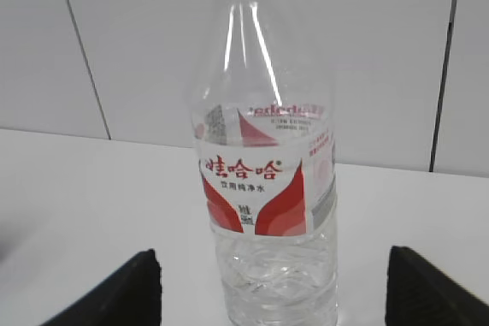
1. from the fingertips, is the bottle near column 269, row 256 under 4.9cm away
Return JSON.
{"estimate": false}
